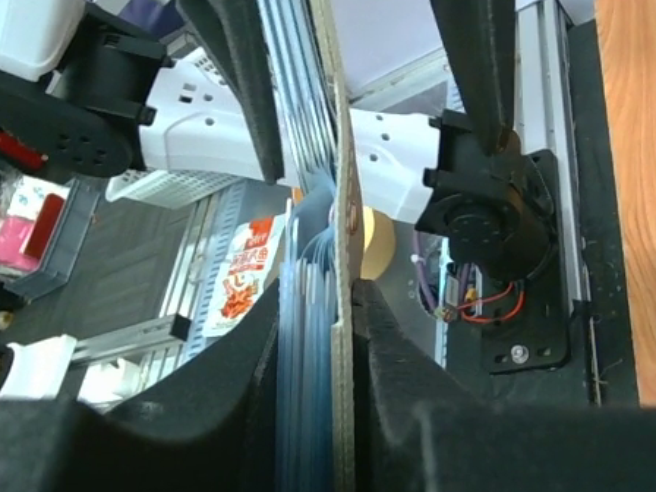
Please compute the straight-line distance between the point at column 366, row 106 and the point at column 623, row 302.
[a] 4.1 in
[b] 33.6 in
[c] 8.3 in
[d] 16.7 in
[d] 16.7 in

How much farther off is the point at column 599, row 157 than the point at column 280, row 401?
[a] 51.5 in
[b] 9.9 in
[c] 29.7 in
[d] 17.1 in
[d] 17.1 in

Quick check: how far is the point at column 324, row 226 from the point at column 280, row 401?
1.2 in.

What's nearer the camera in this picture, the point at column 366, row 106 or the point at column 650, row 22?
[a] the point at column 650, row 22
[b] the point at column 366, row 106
[a] the point at column 650, row 22

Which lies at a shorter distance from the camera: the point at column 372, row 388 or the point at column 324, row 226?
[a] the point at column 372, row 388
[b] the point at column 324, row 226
[a] the point at column 372, row 388

